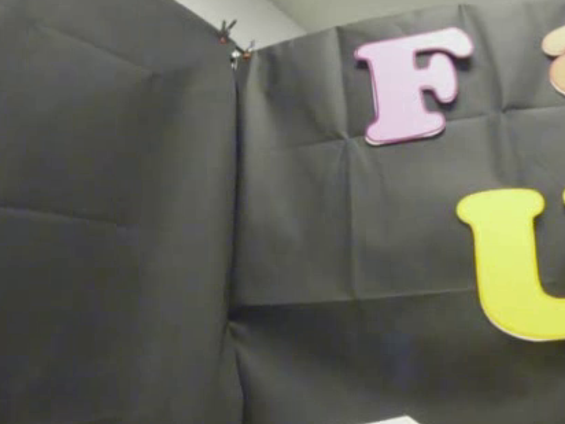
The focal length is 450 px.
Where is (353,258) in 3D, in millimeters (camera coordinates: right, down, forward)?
(147, 110, 898)

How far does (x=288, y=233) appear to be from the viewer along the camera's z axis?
99.1 cm

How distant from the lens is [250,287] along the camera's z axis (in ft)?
3.209

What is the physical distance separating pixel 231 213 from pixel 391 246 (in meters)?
0.421

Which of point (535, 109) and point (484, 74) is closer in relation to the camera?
point (535, 109)

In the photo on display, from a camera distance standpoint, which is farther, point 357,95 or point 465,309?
point 357,95

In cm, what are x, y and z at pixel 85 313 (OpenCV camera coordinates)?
(-35.0, 19.2, 69.7)

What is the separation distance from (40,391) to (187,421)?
0.336 m

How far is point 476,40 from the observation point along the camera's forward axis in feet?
3.161

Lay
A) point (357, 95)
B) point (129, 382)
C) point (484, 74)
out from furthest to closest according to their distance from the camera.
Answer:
point (357, 95), point (484, 74), point (129, 382)

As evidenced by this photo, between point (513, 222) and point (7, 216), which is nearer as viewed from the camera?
point (7, 216)

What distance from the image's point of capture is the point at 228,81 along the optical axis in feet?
4.091

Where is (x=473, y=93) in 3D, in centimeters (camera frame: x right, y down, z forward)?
(43.4, -32.3, 91.7)

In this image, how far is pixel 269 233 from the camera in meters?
1.012

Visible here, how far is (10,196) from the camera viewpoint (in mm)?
628

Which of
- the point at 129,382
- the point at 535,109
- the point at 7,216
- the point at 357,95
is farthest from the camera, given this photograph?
the point at 357,95

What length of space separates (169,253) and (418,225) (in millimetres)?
523

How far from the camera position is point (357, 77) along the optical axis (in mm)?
1081

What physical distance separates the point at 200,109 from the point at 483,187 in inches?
28.47

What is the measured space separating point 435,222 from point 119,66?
788mm

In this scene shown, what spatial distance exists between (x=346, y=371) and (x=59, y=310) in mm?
560

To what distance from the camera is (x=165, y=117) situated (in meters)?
0.988

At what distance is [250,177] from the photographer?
3.638 ft
